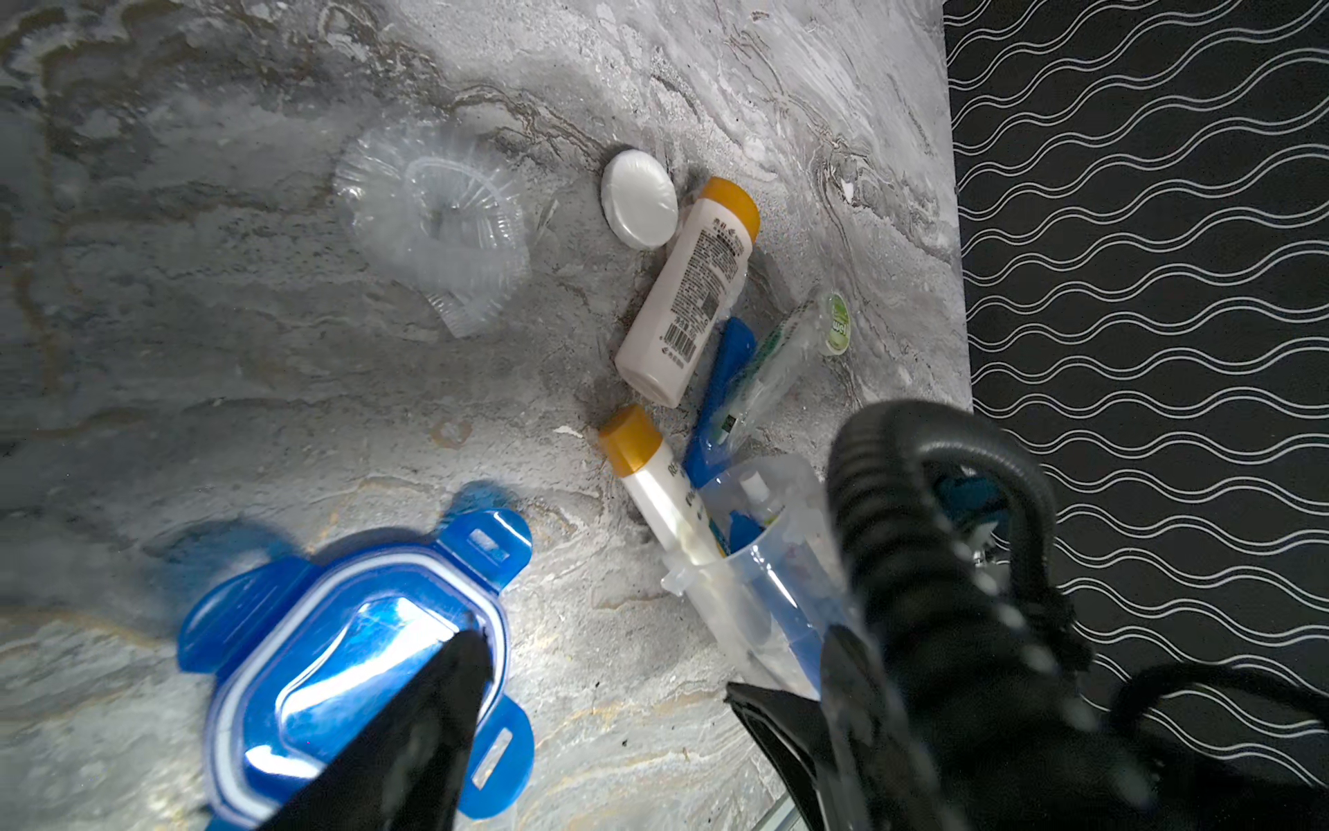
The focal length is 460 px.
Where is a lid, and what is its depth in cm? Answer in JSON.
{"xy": [639, 197], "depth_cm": 23.4}
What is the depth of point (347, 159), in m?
0.158
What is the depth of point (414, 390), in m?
0.169
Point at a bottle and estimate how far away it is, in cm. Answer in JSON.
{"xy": [703, 275], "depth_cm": 24.6}
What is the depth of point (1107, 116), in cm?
51.2
